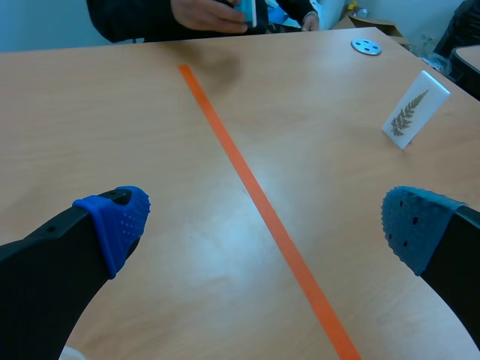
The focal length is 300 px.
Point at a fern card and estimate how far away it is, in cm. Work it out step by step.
Position in the image: (415, 109)
Opposite edges: (389, 137), (437, 81)
Apparent size = sqrt((437 - 389)**2 + (137 - 81)**2) = 74 px
Actual size ~ 11.0 cm
Distance = focal length * actual size / apparent size = 300 * 11.0 / 74 = 44.6 cm
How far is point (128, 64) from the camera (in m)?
0.525
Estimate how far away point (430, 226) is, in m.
0.088
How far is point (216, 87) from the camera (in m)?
0.522
